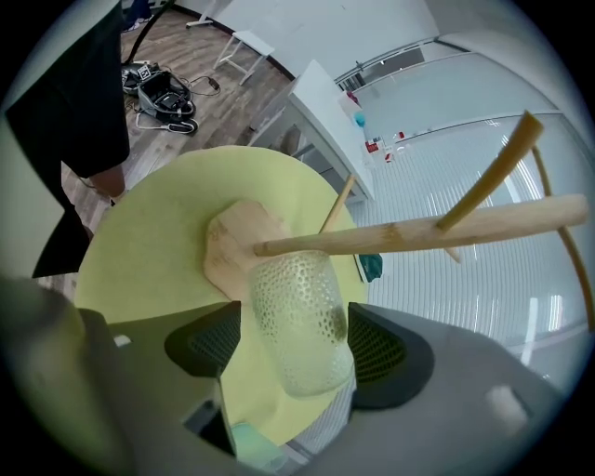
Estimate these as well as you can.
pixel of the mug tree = x=419, y=232
